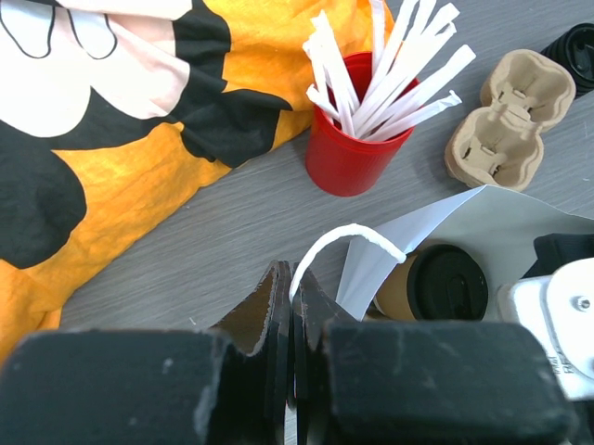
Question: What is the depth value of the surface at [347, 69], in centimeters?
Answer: Approximately 38.5 centimeters.

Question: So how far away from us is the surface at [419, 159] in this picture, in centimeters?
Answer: It's 51.0 centimeters away.

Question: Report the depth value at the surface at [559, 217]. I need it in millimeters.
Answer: I'd estimate 238 millimeters.

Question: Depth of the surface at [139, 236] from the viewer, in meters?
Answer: 0.440 meters or so.

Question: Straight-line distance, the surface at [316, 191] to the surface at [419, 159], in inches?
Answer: About 6.0 inches apart.

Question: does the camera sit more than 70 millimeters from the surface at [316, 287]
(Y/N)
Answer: Y

